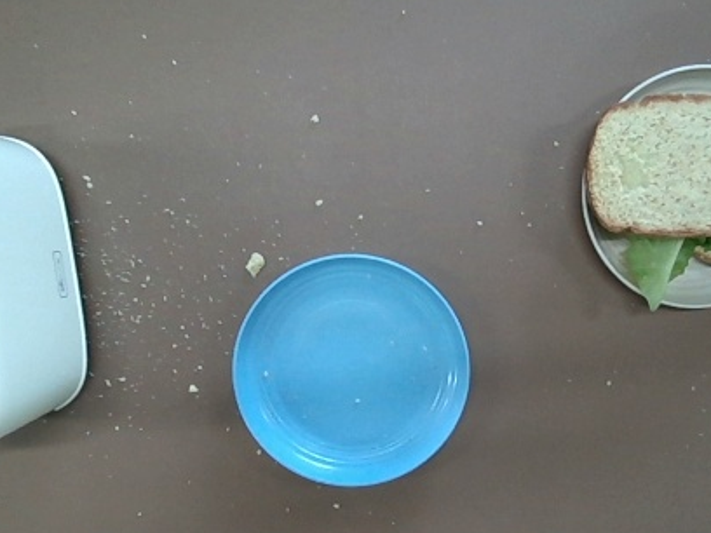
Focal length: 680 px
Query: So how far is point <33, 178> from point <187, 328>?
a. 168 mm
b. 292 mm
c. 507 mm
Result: a
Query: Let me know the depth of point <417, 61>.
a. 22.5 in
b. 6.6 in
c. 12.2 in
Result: a
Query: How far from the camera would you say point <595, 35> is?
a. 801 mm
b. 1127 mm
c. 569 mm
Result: c
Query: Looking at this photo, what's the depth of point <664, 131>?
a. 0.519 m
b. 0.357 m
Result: a
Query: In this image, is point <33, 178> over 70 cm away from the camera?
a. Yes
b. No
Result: b
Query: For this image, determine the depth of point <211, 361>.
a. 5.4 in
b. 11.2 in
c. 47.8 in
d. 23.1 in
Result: d
